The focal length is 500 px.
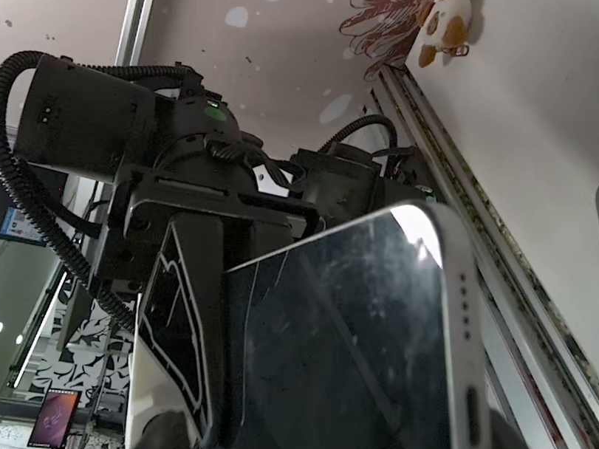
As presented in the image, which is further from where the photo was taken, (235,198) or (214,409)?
(235,198)

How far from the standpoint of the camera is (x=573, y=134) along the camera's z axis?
349 mm

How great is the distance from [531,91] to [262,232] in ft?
0.98

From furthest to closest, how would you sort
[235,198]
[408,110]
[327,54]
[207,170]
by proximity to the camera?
[327,54]
[408,110]
[207,170]
[235,198]

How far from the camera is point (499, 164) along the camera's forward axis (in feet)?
1.40

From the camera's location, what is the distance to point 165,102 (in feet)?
0.99

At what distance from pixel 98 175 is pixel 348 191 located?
0.749 ft

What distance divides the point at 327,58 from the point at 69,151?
53.7cm

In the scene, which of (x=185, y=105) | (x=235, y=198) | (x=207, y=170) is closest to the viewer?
(x=235, y=198)

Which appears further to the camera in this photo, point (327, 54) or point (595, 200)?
point (327, 54)

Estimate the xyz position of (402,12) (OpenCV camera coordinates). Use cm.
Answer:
(15.4, -29.4, 69.7)

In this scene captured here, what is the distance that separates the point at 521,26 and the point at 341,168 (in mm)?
208

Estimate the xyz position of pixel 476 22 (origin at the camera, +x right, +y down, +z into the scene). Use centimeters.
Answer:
(19.3, -20.6, 50.7)

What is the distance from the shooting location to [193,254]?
201 mm

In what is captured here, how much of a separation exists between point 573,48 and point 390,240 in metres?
0.35

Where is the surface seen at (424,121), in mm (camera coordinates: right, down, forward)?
(150, -117, 577)

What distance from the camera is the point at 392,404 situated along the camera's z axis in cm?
9.5

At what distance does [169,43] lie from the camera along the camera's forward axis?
71.3 cm

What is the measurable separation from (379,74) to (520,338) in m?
0.49

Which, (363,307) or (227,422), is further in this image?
(227,422)

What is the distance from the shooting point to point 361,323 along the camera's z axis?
4.20 inches

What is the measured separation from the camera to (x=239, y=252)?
0.22 meters

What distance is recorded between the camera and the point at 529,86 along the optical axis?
1.330 ft
